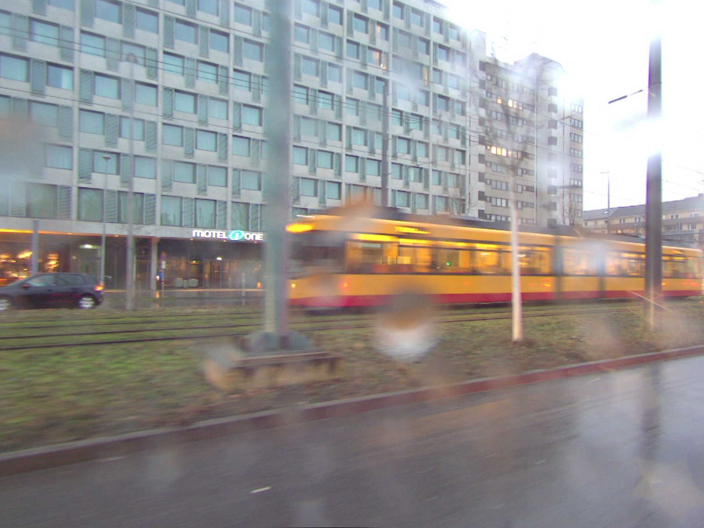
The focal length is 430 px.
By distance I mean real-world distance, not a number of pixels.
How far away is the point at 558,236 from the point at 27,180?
3383cm

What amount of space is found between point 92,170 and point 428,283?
28412mm

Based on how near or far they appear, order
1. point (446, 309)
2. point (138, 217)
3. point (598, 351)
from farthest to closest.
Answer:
point (138, 217)
point (446, 309)
point (598, 351)

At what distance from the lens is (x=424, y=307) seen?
15.5 m

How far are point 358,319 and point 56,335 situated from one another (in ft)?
21.6

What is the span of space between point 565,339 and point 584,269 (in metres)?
13.7

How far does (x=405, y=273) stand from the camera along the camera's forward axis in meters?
14.8

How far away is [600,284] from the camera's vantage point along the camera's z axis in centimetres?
2145

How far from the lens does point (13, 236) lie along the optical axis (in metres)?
30.7

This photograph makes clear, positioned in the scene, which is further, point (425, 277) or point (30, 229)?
point (30, 229)

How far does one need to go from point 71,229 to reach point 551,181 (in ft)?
240

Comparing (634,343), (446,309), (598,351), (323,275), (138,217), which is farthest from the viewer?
(138,217)

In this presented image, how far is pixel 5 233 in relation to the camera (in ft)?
99.9

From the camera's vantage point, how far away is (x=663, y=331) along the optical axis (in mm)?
10195

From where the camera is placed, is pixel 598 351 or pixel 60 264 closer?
pixel 598 351

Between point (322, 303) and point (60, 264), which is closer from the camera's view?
point (322, 303)

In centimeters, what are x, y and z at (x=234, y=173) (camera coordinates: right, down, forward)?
(-1029, -761, 3765)

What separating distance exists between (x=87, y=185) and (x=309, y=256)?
25.1 metres

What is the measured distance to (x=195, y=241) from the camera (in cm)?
3781

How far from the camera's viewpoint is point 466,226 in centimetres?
1648

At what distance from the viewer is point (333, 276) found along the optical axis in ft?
44.2

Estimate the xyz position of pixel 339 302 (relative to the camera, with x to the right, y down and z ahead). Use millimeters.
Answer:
(-412, 1153, 13500)

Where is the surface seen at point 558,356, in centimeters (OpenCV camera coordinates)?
(333, 144, 715)
